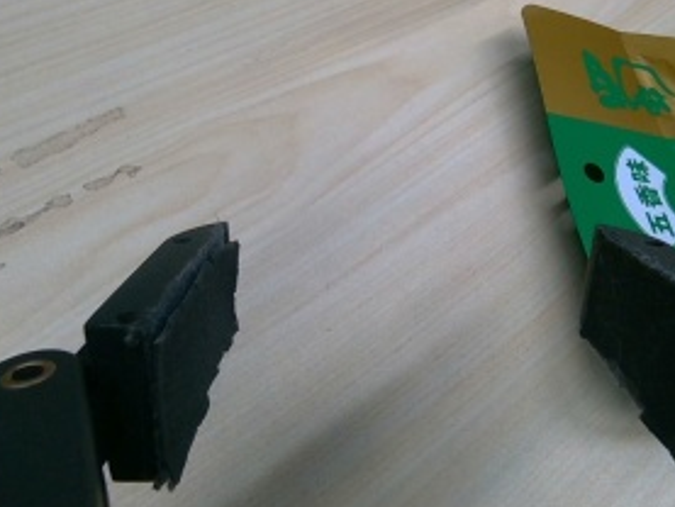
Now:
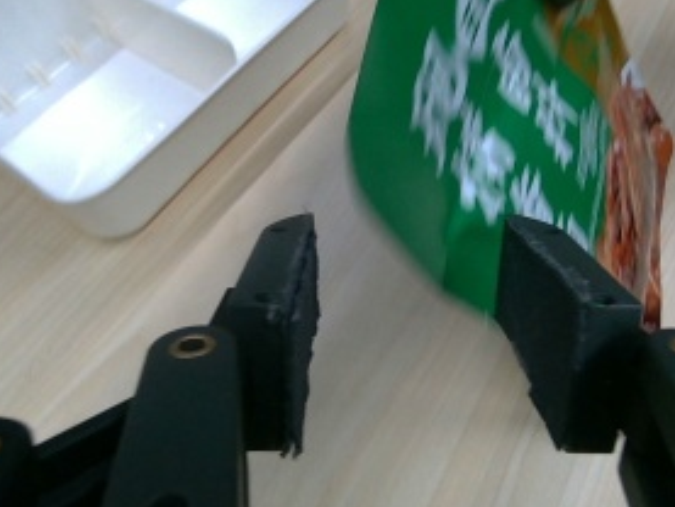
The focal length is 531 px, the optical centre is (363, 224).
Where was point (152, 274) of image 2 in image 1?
[407, 18]
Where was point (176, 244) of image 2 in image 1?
[439, 3]
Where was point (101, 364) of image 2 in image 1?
[336, 75]
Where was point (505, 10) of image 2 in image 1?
moved
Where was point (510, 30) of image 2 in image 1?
moved
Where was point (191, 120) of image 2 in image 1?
out of view
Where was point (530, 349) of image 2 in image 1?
on the gripper
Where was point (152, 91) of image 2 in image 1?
out of view
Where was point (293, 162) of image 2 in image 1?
out of view
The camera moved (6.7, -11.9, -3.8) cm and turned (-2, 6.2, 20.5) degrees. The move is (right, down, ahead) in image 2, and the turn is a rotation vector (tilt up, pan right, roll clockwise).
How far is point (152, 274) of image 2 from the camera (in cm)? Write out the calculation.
Same point in image 1: (407, 18)
Lens distortion: small
Without the rotation = (407, 18) rotated by (2, -6.2, -20.5) degrees = (271, 4)
Disparity in y = 4 - 274 = -270 px
Pixels from centre = 4 - 224 = -220 px
Depth = (focal length * move down - pixels from centre * move ahead) / disparity = (531 * (-11.9) - (-220) * (-3.8)) / (-270) = (-6318.9 - 836) / (-270) = -7154.9 / (-270) = 26.5 cm
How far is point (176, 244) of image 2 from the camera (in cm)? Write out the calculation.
Same point in image 1: (439, 3)
Lens distortion: small
Without the rotation = (439, 3) rotated by (2, -6.2, -20.5) degrees = (297, -21)
Disparity in y = -21 - 244 = -265 px
Pixels from centre = -21 - 224 = -245 px
Depth = (focal length * move down - pixels from centre * move ahead) / disparity = (531 * (-11.9) - (-245) * (-3.8)) / (-265) = (-6318.9 - 931) / (-265) = -7249.9 / (-265) = 27.4 cm
